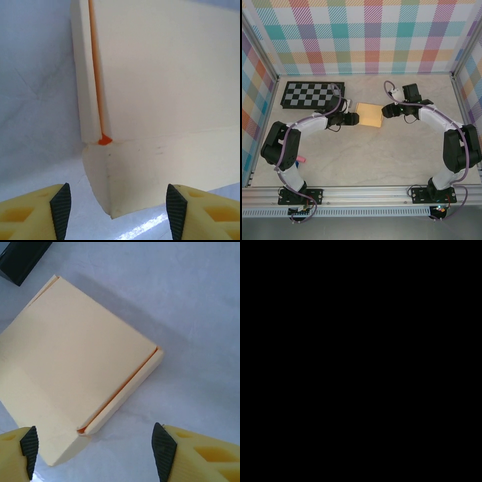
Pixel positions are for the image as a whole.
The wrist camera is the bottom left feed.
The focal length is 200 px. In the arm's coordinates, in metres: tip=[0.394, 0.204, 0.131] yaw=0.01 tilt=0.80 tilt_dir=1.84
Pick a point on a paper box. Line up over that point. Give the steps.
Paper box: at (69, 367)
Spot straight below the gripper: (123, 431)
Offset right in the image ≈ -0.043 m
Offset up in the image ≈ 0.058 m
Image right, in the arm's axes = (cos(yaw), sin(yaw)) = (cos(0.01), sin(0.01)) = (1.000, 0.010)
Image up, in the arm's axes = (-sin(yaw), cos(yaw)) = (-0.010, 1.000)
Move = offset right * image right + offset up * image up = -0.043 * (1.000, 0.010) + 0.058 * (-0.010, 1.000) = (-0.044, 0.058) m
New position = tip + move = (0.394, 0.204) + (-0.044, 0.058) = (0.350, 0.262) m
Distance to move = sqrt((-0.044)^2 + 0.058^2) = 0.073 m
Lined up to begin with (within 0.02 m)? 0.073 >= 0.02, so no
